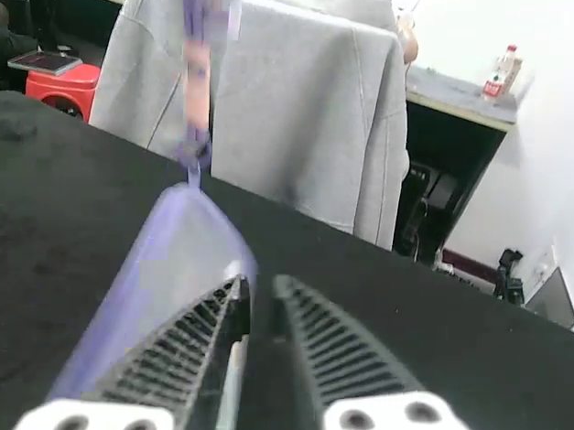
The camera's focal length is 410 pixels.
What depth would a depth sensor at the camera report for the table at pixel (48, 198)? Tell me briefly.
Roughly 17.8 in from the viewpoint.

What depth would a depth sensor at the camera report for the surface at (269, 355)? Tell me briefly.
Roughly 13.9 in from the viewpoint.

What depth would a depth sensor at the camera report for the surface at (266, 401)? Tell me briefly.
Roughly 12.7 in from the viewpoint.

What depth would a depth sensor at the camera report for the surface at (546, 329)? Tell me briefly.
Roughly 18.4 in from the viewpoint.

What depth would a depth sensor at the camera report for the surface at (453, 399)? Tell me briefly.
Roughly 14.2 in from the viewpoint.

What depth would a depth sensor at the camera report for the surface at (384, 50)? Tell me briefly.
Roughly 23.9 in from the viewpoint.

